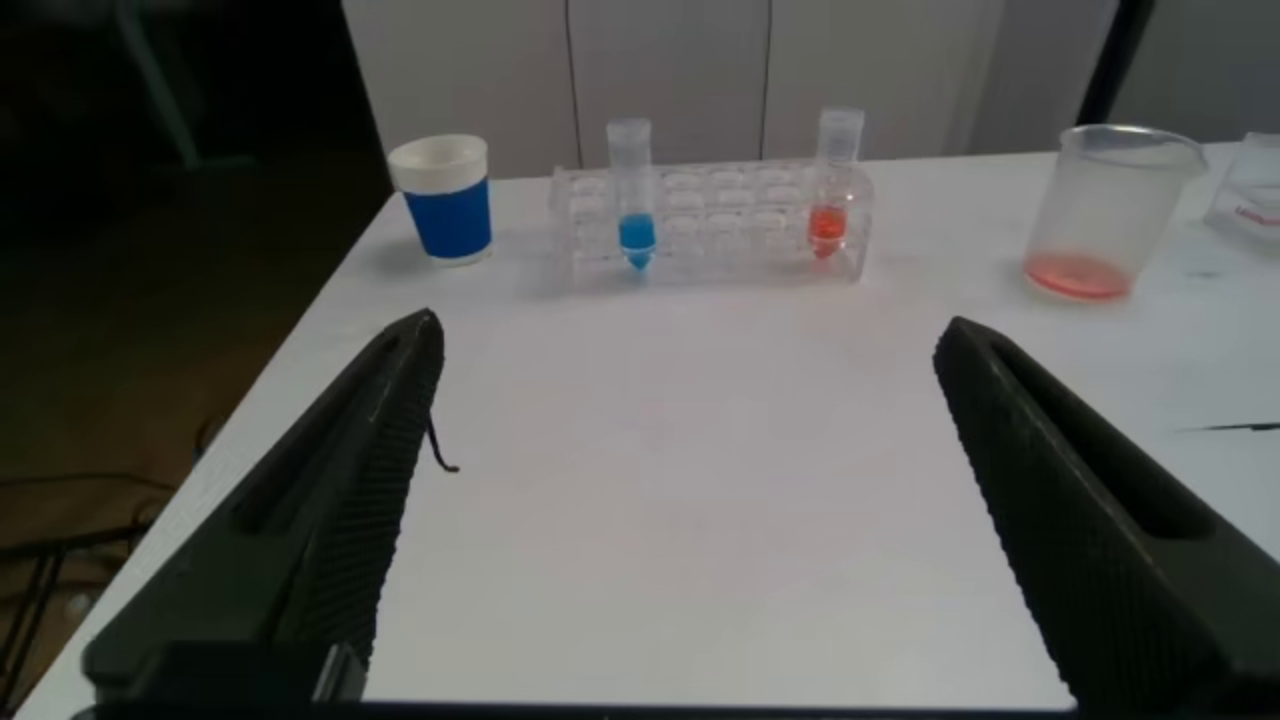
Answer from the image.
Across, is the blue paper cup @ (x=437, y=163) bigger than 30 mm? Yes
